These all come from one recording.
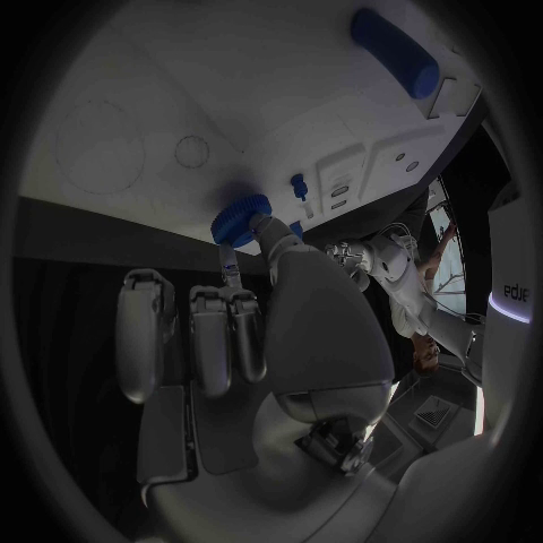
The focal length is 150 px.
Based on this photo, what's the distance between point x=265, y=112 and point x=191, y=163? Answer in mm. 57 millimetres
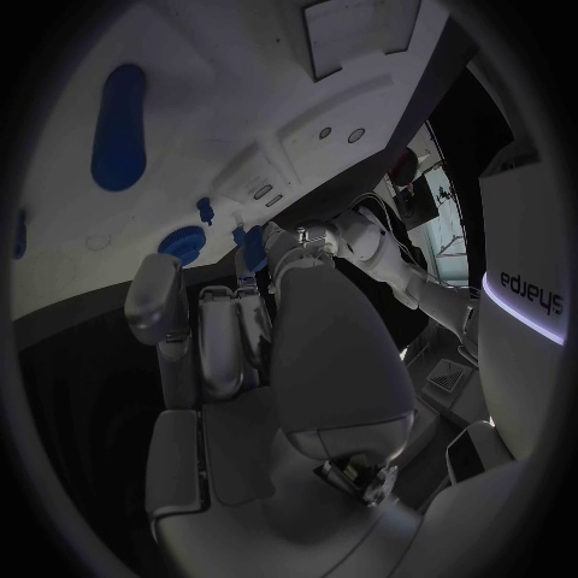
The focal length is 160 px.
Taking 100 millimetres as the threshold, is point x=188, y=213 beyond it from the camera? Yep
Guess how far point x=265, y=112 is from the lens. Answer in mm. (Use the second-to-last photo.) 70 millimetres
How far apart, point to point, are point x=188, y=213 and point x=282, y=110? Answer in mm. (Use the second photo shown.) 119 millimetres
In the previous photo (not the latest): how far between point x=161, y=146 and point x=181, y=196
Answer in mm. 48 millimetres
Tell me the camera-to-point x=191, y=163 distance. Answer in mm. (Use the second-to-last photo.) 90 millimetres
